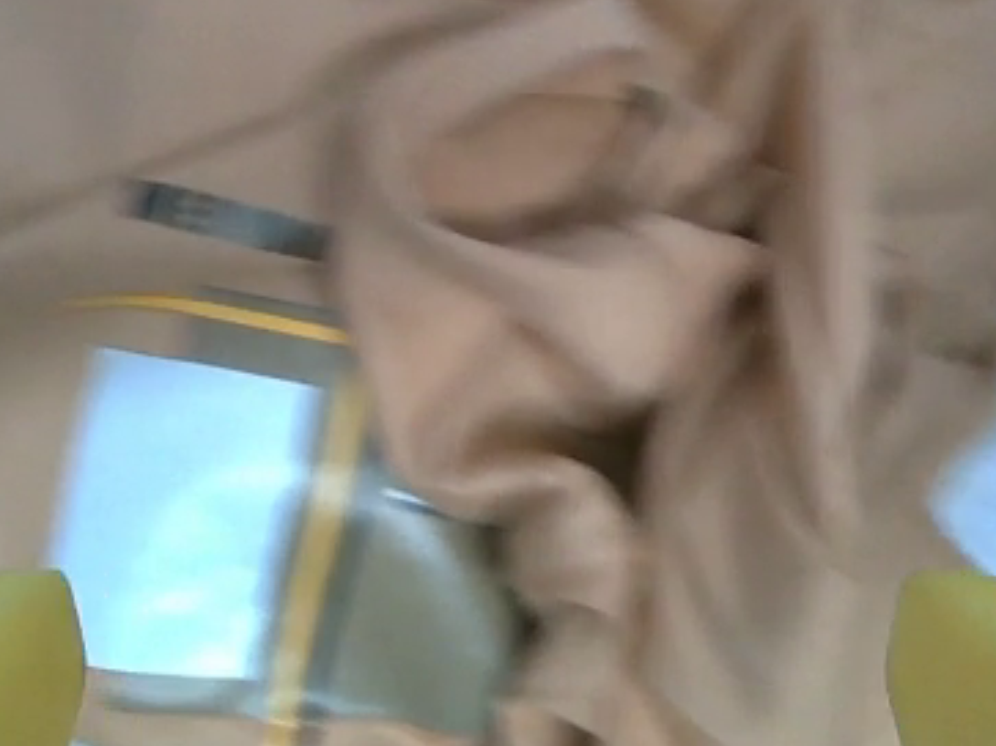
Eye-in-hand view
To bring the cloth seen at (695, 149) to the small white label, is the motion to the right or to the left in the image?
Left.
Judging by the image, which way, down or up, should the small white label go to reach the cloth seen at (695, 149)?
Up.
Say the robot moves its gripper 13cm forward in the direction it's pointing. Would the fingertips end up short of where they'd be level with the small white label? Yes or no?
No.
